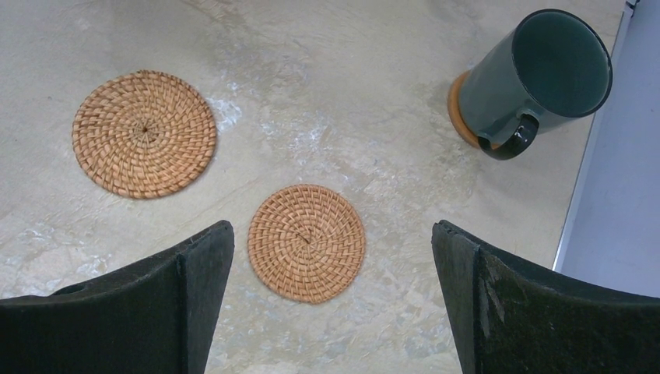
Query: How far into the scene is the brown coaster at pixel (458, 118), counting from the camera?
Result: 33 centimetres
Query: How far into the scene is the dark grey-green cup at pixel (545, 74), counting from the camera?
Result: 31 centimetres
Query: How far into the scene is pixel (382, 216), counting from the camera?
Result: 31 centimetres
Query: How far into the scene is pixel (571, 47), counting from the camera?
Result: 28 centimetres
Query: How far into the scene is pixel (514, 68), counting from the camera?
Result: 25 centimetres
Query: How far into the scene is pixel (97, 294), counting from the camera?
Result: 7 centimetres
